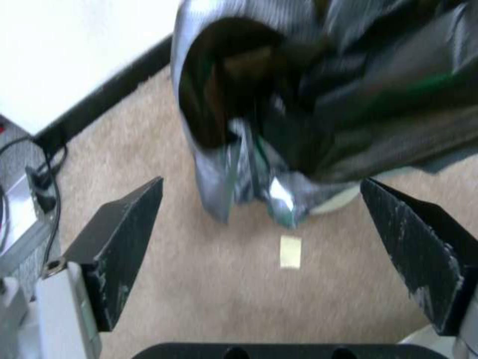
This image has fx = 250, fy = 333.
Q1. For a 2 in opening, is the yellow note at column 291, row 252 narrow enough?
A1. yes

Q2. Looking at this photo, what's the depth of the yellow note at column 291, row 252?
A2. The yellow note at column 291, row 252 sits about 16.8 in away.

